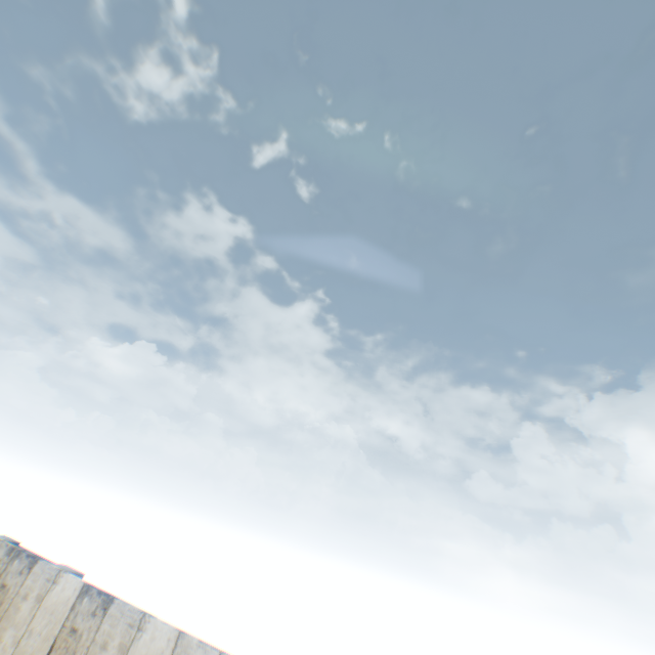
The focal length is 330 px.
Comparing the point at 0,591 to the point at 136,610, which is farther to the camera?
the point at 0,591

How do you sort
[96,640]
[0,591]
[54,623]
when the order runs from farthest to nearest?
[0,591] → [54,623] → [96,640]

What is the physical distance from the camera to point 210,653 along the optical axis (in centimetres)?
702

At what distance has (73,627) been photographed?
8.41 meters

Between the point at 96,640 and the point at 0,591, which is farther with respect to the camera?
the point at 0,591

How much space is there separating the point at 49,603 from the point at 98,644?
2.41 m

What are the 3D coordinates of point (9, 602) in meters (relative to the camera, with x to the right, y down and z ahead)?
(-9.25, 8.00, 9.53)

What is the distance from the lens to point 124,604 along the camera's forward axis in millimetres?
8312

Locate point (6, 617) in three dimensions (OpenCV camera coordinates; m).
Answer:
(-9.08, 8.21, 9.27)

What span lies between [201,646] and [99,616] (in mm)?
3281

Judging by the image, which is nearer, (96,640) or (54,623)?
(96,640)

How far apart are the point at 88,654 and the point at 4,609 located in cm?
390

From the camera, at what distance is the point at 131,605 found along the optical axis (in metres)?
8.27

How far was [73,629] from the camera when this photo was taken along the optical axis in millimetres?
8383

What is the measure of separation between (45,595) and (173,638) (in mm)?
4851

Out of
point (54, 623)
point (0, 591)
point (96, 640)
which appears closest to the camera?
point (96, 640)

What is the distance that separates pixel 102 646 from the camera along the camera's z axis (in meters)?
7.89

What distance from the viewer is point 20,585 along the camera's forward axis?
9.73 m

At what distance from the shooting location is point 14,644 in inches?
343

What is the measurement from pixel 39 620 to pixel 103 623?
2345 mm

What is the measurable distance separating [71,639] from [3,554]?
4.82 meters

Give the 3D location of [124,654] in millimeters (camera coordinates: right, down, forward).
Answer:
(-4720, 7597, 7609)

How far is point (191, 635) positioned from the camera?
7.45 m
